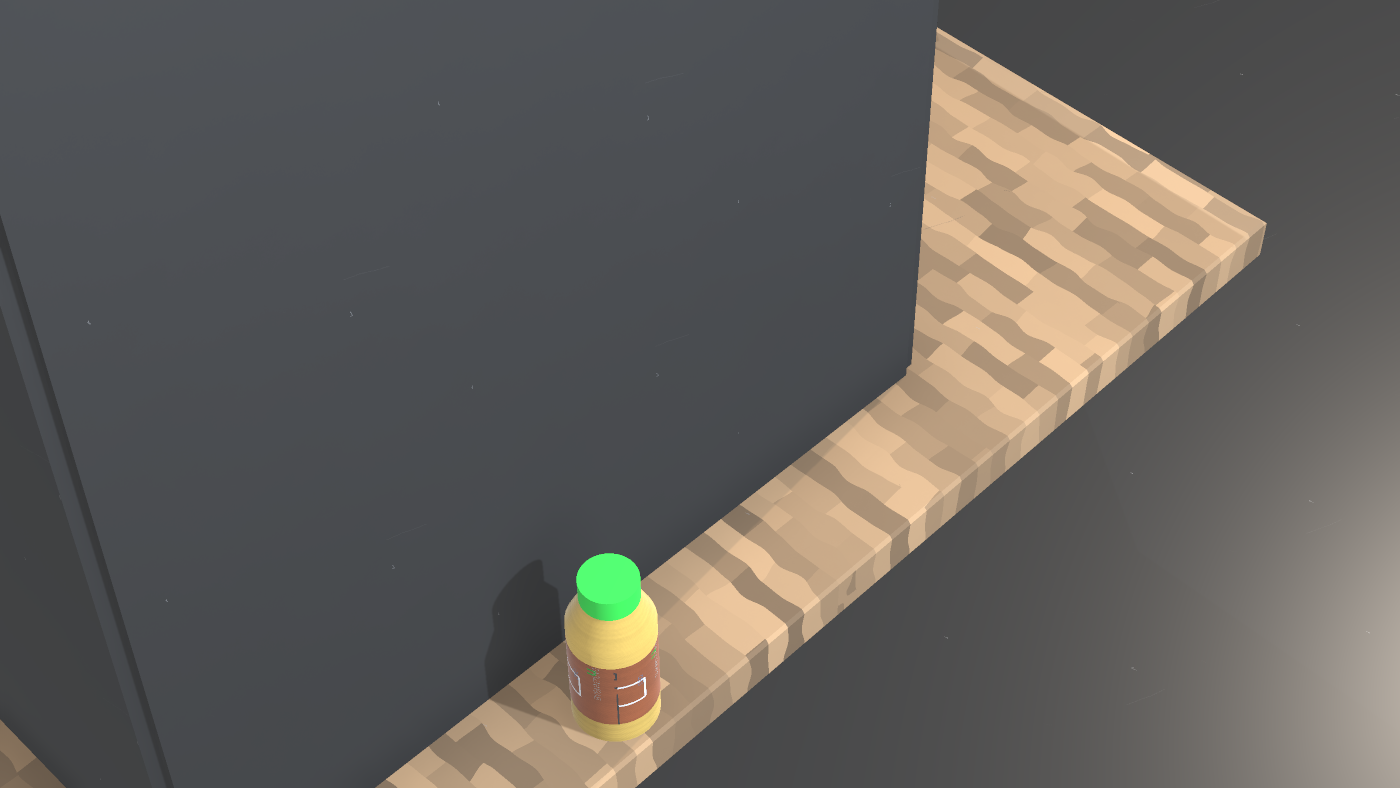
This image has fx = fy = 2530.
- Depth of the bottle seen at (x=612, y=651) from the viewer?
A. 1.19 m
B. 2.30 m
- A. 1.19 m
- Distance between the point at (x=975, y=388) and the bottle seen at (x=612, y=651) please
A. 0.09 m
B. 0.31 m
C. 0.05 m
D. 0.17 m
- B. 0.31 m
- What's the camera's distance to the point at (x=438, y=762)?
A. 3.15 m
B. 1.98 m
C. 1.24 m
- C. 1.24 m
- Tell me the distance from the camera to the point at (x=808, y=442).
A. 1.36 m
B. 0.68 m
- A. 1.36 m
- For this image, determine the depth of the point at (x=238, y=635).
A. 1.07 m
B. 3.04 m
C. 1.81 m
D. 0.64 m
- A. 1.07 m
- Hey, which is nearer the camera, the point at (x=996, y=283) or the point at (x=1024, y=778)?
A. the point at (x=996, y=283)
B. the point at (x=1024, y=778)
- A. the point at (x=996, y=283)
- What's the depth to the point at (x=975, y=388)?
A. 1.40 m
B. 2.97 m
- A. 1.40 m
